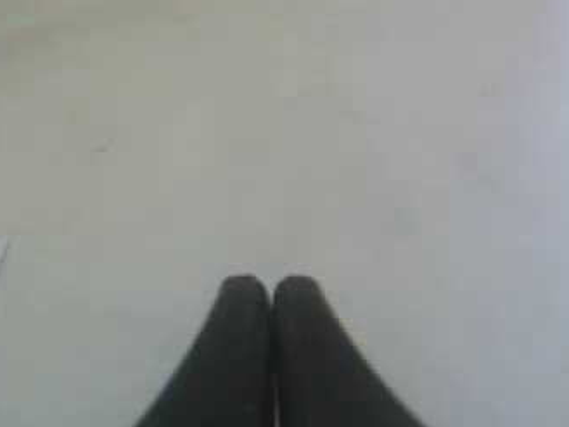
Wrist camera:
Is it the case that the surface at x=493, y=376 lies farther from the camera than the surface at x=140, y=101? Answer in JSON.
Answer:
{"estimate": false}
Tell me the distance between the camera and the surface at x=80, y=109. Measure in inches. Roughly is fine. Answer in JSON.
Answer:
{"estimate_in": 17}
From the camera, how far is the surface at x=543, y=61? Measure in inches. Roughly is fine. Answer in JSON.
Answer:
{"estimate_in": 18}
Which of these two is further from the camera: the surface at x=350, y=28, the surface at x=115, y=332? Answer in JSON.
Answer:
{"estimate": "surface at x=350, y=28"}
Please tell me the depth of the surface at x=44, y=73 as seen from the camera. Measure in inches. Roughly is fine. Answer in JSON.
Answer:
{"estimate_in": 18}
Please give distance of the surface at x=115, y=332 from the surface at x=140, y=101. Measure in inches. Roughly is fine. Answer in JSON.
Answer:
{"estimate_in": 6}
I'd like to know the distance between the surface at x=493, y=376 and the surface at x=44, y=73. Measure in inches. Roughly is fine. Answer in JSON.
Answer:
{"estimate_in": 11}
